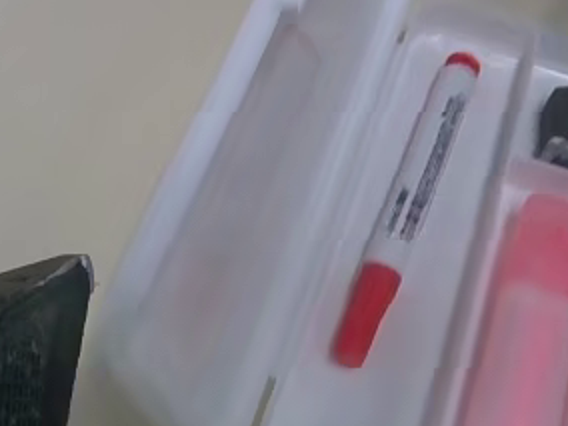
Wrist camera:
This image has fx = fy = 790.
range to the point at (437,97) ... 282mm
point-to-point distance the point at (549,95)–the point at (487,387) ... 116mm
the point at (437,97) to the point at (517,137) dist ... 32mm
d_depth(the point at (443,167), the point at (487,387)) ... 39mm
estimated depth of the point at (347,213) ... 260mm
